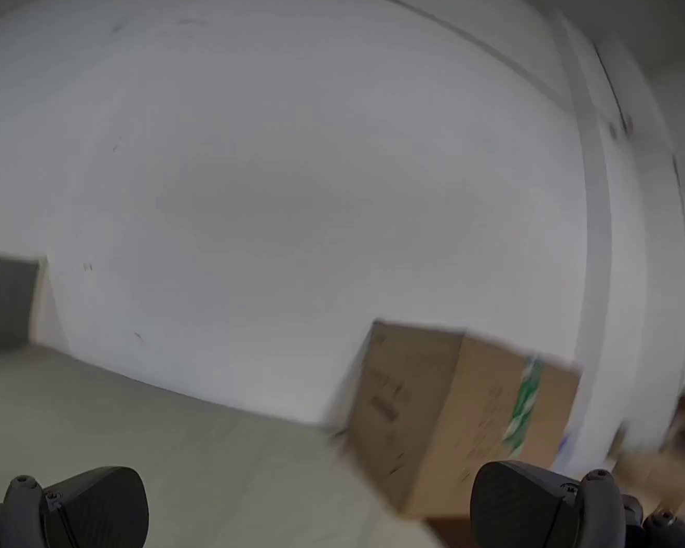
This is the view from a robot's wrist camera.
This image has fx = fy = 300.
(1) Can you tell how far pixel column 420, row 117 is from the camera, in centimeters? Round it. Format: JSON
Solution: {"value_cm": 134}
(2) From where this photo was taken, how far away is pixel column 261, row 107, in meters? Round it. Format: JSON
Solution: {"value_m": 1.17}
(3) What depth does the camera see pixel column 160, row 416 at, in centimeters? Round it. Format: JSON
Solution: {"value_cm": 72}
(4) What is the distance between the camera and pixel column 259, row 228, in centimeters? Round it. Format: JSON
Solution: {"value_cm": 113}
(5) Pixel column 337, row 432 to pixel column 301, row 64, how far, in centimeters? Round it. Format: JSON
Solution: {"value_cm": 164}
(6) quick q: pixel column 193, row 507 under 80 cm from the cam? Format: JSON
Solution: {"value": true}
